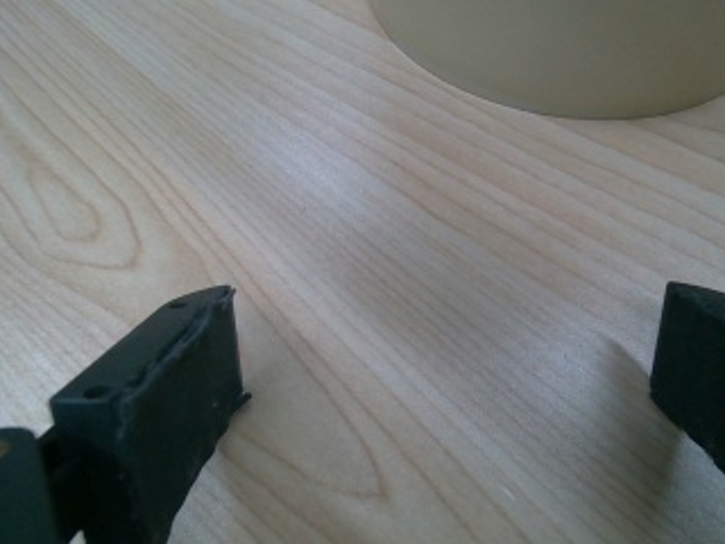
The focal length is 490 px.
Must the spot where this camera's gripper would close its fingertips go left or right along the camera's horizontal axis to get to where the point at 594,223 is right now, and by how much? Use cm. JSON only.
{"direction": "right", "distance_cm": 3.8}

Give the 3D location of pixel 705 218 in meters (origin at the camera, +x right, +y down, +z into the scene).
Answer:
(0.084, -0.013, 0.113)

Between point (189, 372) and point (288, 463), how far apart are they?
34mm

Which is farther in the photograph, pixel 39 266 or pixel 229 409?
pixel 39 266

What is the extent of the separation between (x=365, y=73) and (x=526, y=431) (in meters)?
0.108

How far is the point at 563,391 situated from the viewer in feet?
0.318

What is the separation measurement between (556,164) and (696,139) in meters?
0.041

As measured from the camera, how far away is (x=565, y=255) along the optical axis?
0.366ft

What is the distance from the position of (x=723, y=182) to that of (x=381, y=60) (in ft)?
0.328

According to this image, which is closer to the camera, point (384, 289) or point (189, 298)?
point (189, 298)

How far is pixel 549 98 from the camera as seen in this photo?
0.420 ft

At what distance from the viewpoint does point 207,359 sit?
0.077 metres

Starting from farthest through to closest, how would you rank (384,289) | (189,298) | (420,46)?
(420,46) → (384,289) → (189,298)

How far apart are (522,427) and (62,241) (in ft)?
0.371

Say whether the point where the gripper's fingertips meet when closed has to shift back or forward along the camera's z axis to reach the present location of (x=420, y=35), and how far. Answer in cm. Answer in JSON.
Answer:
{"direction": "forward", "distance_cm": 2.7}

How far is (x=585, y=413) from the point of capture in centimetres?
9.4

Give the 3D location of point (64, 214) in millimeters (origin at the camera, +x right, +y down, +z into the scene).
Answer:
(-73, -14, 127)

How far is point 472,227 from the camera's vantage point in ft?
0.384

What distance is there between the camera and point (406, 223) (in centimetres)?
11.9

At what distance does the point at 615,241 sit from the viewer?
11.2 cm

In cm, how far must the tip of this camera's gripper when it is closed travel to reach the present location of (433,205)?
2.5

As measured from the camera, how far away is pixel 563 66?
11.9cm

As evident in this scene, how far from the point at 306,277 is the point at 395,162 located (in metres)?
0.040

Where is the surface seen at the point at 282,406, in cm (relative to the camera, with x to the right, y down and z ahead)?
(-1.6, 2.7, 10.0)

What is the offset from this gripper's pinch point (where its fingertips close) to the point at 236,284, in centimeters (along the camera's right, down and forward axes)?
(-4.6, -0.4, 0.3)

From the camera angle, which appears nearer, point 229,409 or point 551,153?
point 229,409

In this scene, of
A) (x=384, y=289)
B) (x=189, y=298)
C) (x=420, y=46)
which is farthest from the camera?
(x=420, y=46)
